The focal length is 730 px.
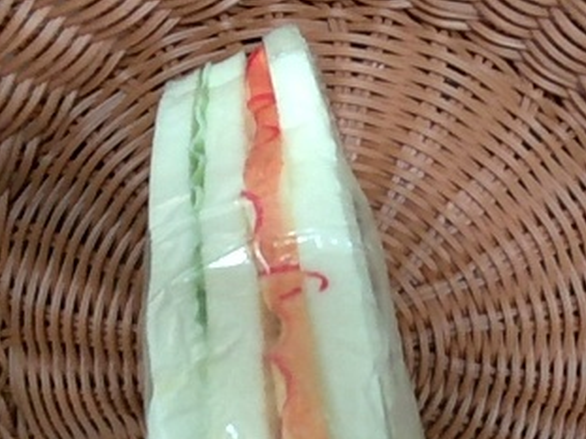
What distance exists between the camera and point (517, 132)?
0.748ft

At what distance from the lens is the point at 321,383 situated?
0.140m

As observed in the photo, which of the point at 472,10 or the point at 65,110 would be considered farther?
the point at 65,110

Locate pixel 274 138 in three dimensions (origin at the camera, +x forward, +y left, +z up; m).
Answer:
(0.180, 0.004, 0.020)

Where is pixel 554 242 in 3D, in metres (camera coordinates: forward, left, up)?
(0.230, -0.084, -0.007)

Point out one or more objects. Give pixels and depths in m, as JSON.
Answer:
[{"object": "sandwich", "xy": [274, 366], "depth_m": 0.143}]

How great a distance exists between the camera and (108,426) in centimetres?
25.2

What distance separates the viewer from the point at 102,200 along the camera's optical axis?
0.242 metres

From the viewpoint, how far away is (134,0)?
0.711ft

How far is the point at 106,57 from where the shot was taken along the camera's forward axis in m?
0.230

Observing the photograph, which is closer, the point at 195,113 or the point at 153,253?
the point at 153,253

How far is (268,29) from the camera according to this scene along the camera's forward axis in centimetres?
23.1

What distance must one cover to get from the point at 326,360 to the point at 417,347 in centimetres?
10.6

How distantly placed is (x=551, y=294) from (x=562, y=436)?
0.050 m

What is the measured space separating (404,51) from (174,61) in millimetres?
73

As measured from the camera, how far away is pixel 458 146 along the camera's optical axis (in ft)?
0.752

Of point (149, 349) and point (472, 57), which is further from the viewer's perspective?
point (472, 57)
